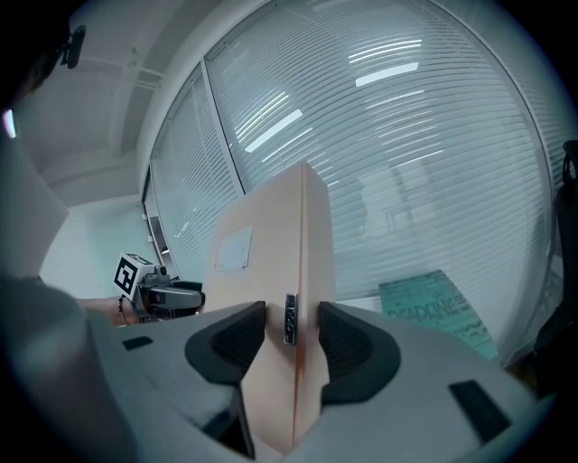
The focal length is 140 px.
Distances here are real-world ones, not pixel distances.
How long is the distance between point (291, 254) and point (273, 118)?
1.523 feet

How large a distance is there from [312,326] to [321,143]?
395mm

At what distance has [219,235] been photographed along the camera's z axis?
7.20 inches

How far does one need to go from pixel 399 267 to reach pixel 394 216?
0.134 meters

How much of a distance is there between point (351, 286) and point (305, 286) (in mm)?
336

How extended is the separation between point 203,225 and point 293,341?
726mm

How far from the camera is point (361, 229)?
0.326 metres

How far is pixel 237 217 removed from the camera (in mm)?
160

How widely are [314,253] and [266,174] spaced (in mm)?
384

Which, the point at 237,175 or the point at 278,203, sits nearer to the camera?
the point at 278,203

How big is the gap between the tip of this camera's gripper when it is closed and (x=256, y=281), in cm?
3.0

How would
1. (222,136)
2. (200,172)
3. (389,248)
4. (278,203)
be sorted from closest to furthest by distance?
(278,203)
(389,248)
(222,136)
(200,172)

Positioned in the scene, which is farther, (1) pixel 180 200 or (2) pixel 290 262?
(1) pixel 180 200

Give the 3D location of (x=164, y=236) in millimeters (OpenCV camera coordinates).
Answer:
(-1143, 26, 985)

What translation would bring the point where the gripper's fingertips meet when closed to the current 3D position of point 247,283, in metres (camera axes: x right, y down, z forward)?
(-0.035, -0.004, 0.020)

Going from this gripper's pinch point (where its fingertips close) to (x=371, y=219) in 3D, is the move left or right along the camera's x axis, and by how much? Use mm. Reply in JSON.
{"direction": "right", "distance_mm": 210}

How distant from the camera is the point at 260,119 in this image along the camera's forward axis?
14.89 inches

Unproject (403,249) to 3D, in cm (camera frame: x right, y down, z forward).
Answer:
(28.5, 3.9, 28.5)

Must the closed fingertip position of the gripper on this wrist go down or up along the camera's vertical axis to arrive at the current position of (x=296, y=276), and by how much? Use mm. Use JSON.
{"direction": "up", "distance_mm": 20}

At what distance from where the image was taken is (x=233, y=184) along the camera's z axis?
1.483 ft

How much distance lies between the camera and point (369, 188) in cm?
29.6

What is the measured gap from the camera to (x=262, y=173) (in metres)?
0.424

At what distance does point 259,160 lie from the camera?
41.8 cm

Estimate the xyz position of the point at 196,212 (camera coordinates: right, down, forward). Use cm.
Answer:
(-50.9, -11.7, 65.1)

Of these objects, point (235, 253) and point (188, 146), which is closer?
point (235, 253)

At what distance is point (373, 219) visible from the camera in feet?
1.009

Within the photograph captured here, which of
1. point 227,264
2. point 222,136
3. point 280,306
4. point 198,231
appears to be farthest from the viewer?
point 198,231
